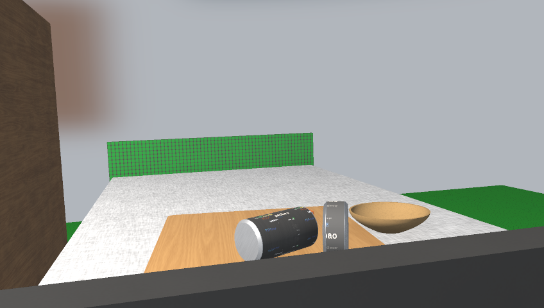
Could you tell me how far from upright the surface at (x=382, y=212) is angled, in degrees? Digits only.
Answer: 52
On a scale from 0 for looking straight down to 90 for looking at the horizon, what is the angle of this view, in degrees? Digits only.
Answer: 84
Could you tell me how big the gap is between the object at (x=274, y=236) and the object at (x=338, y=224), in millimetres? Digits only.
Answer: 12
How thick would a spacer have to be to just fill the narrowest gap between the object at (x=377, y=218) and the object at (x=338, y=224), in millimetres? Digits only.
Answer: 68
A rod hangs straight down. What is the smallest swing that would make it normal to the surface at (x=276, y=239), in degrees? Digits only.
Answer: 83
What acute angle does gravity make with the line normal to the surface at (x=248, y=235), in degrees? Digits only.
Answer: 90
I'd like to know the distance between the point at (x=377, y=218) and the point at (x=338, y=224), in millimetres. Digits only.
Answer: 252
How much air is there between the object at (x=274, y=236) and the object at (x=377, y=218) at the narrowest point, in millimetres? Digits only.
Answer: 101
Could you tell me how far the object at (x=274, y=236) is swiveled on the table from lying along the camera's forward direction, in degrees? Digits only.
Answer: 50
